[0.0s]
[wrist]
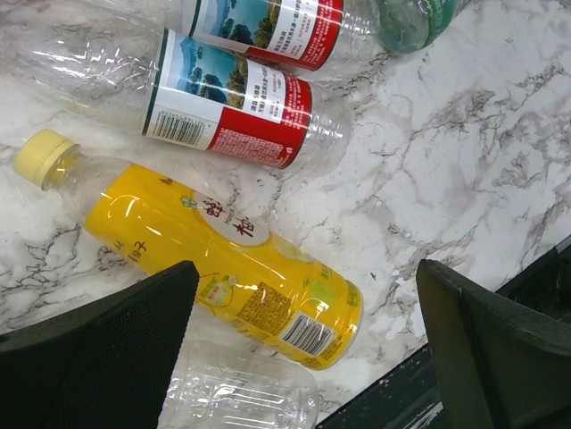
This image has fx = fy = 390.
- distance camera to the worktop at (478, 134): 39.6 centimeters
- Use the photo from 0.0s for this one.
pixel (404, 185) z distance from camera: 35.6 centimeters
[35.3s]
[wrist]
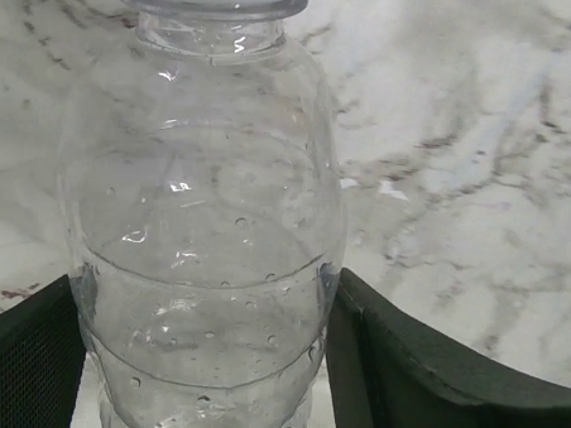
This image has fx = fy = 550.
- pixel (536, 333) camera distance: 34.3 centimeters
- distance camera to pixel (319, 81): 19.9 centimeters
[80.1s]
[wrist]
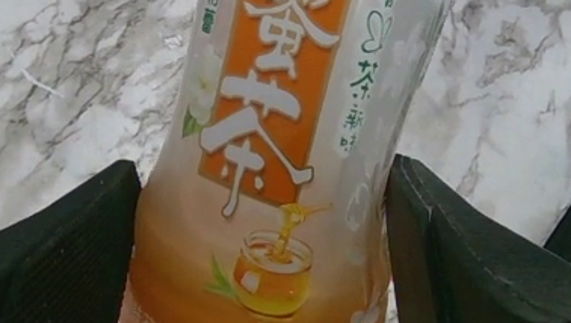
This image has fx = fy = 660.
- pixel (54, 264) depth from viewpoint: 9.7 centimeters
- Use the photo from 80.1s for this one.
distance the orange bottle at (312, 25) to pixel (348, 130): 2.0 centimeters
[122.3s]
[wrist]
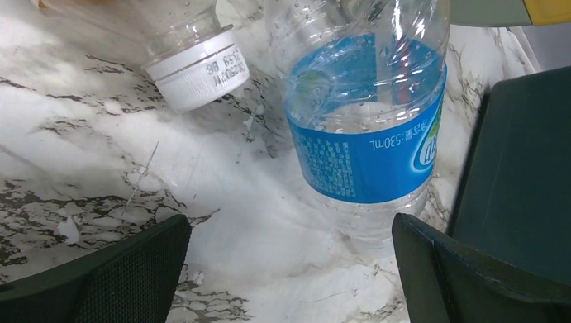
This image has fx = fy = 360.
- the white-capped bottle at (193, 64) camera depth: 10.9 centimeters
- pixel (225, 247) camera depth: 16.8 centimeters
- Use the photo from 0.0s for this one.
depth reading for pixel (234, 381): 24.4 centimeters
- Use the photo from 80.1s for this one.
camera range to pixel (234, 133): 12.0 centimeters
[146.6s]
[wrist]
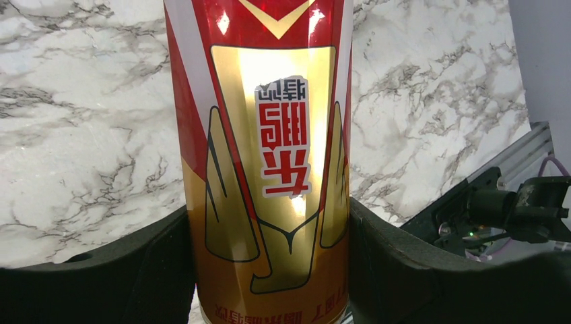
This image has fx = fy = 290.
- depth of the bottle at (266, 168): 9.1 centimeters
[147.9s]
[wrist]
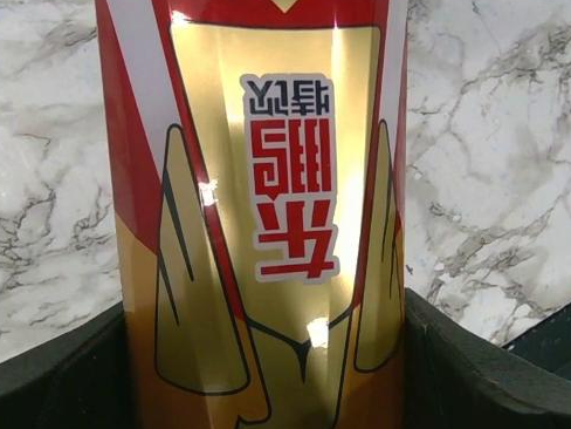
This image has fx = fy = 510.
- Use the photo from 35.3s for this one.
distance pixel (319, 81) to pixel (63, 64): 8.8 centimeters
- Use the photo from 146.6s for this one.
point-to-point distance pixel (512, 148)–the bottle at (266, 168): 66.4 centimeters
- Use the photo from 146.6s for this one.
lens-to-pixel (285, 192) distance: 9.3 centimeters
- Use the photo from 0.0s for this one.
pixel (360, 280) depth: 33.8 centimeters
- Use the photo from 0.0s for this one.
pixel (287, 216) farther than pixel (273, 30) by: 6.7 centimeters
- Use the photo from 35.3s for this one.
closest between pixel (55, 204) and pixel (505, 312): pixel (55, 204)
